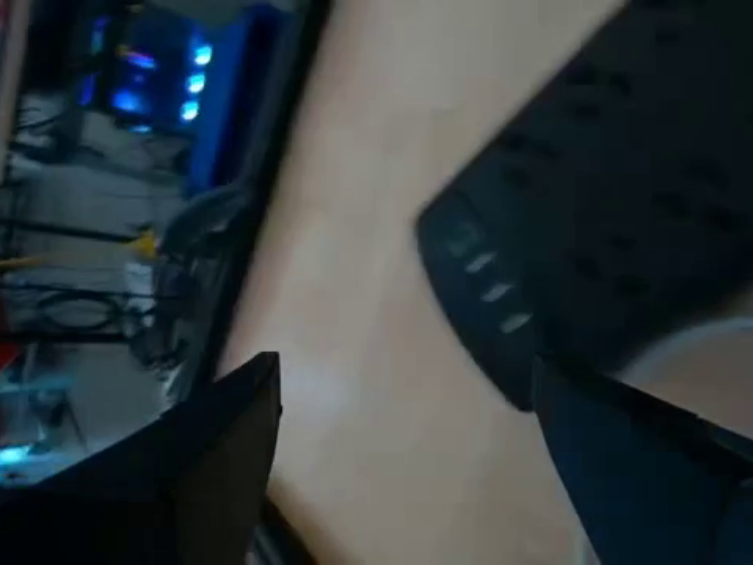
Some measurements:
Input: Find the left/right offset of the long black power strip at pixel (x=662, y=179) relative to the tips of the gripper. Give it in inches. Round it. Reply in plain English.
Output: Lining my fingers up with the long black power strip at pixel (x=662, y=179) takes a sideways move of 4 inches right.
Input: Up or down in my own frame, to aim at the long black power strip at pixel (x=662, y=179)? Reply in plain English.
Output: Pointing the TCP at the long black power strip at pixel (x=662, y=179) means moving it in the image up.
Input: What depth would a depth sensor at the camera report for the long black power strip at pixel (x=662, y=179), in inches? Round it. Reply in plain English.
Output: The long black power strip at pixel (x=662, y=179) is at a depth of 7 inches.
